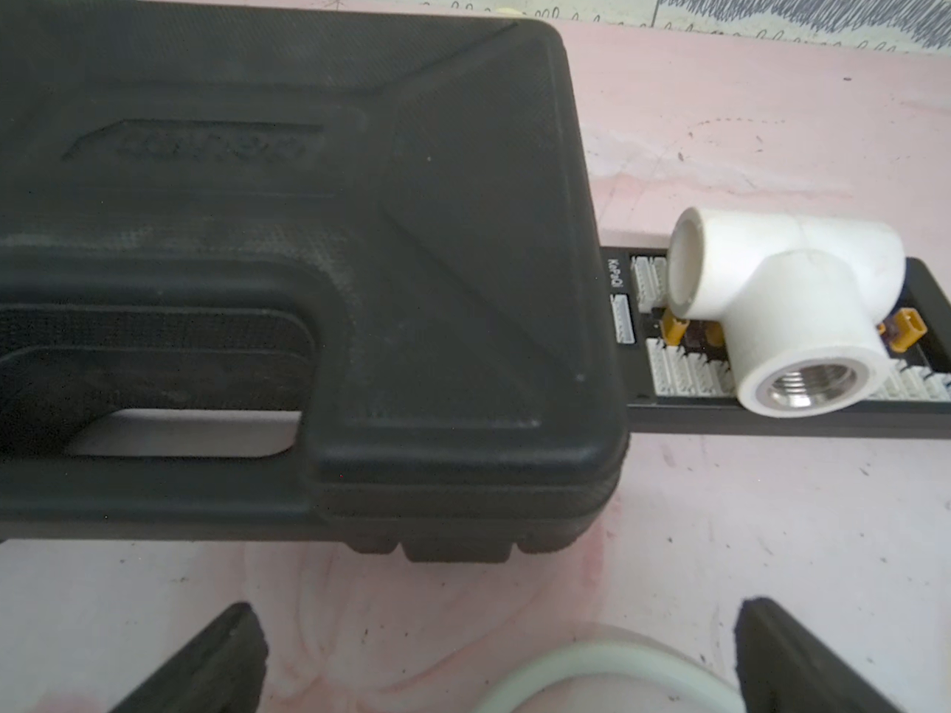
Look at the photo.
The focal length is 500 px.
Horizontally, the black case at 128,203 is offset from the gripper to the left.
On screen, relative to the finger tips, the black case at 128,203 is higher.
